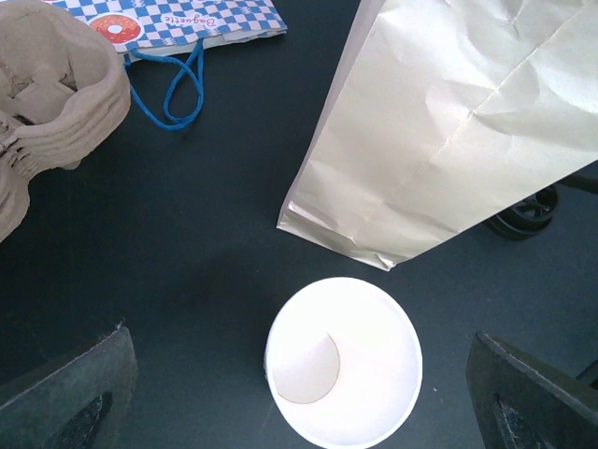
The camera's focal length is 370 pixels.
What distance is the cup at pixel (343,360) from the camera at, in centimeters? 29.3 centimeters.
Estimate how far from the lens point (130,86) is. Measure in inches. 11.6 inches.
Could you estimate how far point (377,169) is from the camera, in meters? 0.207 meters.
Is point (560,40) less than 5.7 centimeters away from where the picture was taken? No.
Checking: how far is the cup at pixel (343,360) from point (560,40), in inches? 9.7 inches.
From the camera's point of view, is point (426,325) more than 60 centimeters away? No.
